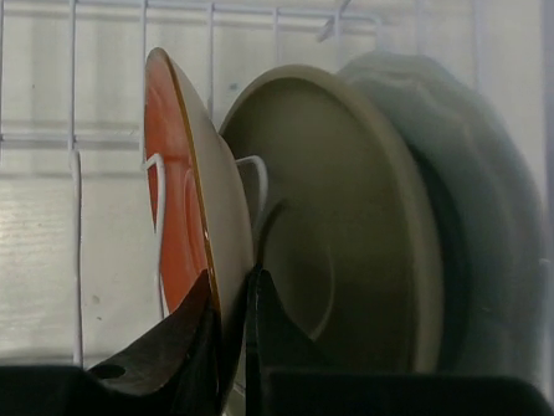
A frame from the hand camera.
Query: What depth would a depth sensor at the camera report for the spot at pixel <181, 258> in mm?
Result: 182
Query: depth of the spot at pixel <55, 116>
Use mm.
Result: 223
Query: The spot at pixel <6, 186>: more than 100 millimetres from the lens or not?
Result: Yes
